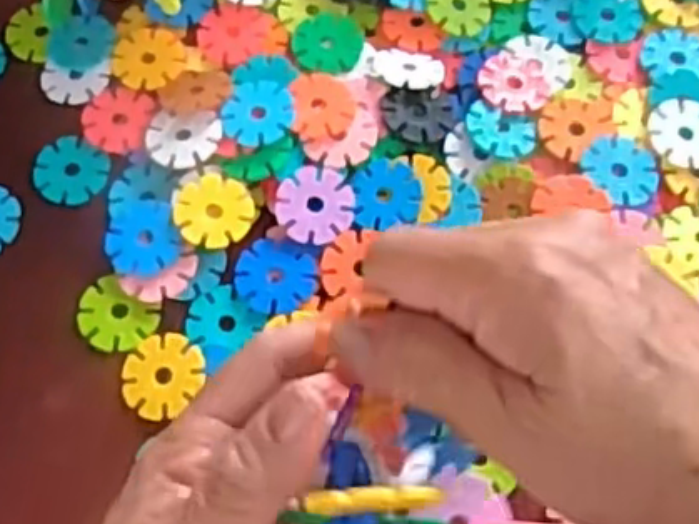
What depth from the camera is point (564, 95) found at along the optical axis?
17.73 inches

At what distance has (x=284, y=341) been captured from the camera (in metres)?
0.292

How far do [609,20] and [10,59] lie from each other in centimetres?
27.1

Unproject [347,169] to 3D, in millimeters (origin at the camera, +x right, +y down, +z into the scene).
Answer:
(-1, -40, 430)

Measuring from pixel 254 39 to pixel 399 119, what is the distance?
78mm

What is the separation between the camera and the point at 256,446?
10.02 inches

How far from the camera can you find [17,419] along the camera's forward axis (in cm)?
39.3

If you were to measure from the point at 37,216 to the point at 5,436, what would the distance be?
9.1 centimetres

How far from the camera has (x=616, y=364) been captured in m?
0.236

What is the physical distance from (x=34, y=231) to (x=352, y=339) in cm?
20.8

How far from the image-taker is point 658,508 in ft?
0.772

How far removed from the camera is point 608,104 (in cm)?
44.6

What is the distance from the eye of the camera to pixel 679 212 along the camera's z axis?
430 mm

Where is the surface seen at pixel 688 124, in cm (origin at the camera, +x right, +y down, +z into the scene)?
(14.1, -5.9, 44.0)

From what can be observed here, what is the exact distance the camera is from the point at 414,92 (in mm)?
447

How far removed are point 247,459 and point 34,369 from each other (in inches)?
6.94

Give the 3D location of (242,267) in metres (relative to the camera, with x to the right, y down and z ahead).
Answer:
(-0.043, 0.001, 0.420)

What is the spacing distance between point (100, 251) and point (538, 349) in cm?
23.4
